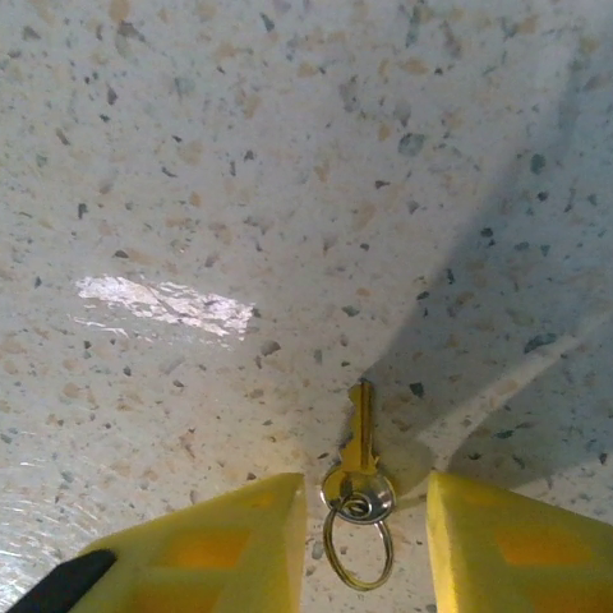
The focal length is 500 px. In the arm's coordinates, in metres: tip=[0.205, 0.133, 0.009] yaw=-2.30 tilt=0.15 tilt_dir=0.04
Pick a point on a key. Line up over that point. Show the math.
Key: at (358, 488)
Going straight down, the gripper lands at: (365, 497)
Gap right in the picture ≈ -0.001 m
Gap up in the picture ≈ 0.002 m
Picture right, in the arm's axes = (cos(yaw), sin(yaw)) = (cos(-2.30), sin(-2.30)) = (-0.666, -0.746)
Picture up, in the arm's axes = (-sin(yaw), cos(yaw)) = (0.746, -0.666)
Move = gap right × picture right + gap up × picture up = -0.001 × (-0.666, -0.746) + 0.002 × (0.746, -0.666) = (0.002, -0.001) m
Goal = tip + move = (0.205, 0.133) + (0.002, -0.001) = (0.207, 0.132) m
Distance to move = √(0.002² + (-0.001)²) = 0.002 m
Lined up to begin with (within 0.02 m)? 0.002 < 0.02, so yes
